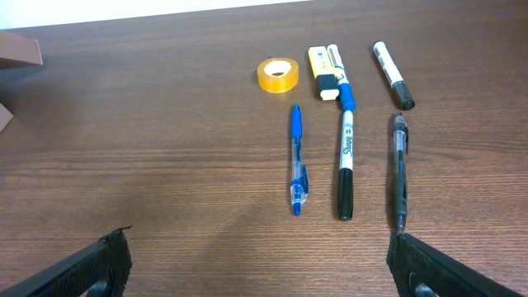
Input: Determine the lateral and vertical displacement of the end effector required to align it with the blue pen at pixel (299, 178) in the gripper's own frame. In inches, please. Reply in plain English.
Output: The in-plane displacement from the gripper axis to the blue pen at pixel (299, 178) amounts to 1.4 in right and 2.3 in down.
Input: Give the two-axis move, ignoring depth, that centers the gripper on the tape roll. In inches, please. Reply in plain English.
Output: The lateral and vertical move bringing the gripper in line with the tape roll is 0.7 in right and 0.7 in up.
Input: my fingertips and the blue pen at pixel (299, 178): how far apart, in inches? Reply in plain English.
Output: The straight-line distance between the gripper tips and the blue pen at pixel (299, 178) is 6.2 in.
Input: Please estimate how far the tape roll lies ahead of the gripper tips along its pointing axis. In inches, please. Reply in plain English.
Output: Along the gripper's pointing direction, the tape roll lies ahead of the fingertips by 11.5 in.
